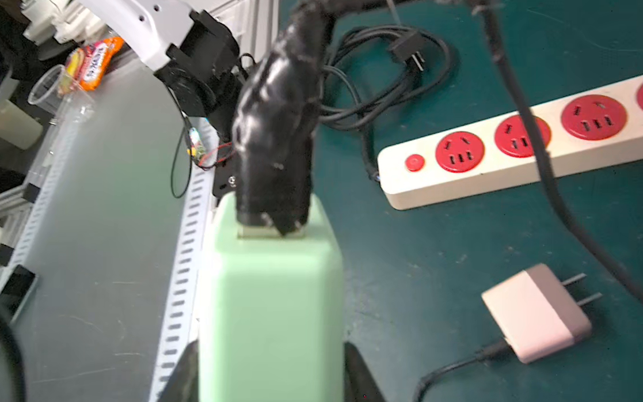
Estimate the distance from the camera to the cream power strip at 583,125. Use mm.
312 mm
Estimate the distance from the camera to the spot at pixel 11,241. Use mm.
614 mm
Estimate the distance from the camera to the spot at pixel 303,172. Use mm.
72 mm
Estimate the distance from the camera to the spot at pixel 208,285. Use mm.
71 mm
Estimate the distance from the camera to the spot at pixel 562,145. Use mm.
312 mm
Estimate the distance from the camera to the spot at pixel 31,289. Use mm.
530 mm
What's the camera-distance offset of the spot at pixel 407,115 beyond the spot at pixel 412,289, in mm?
76 mm
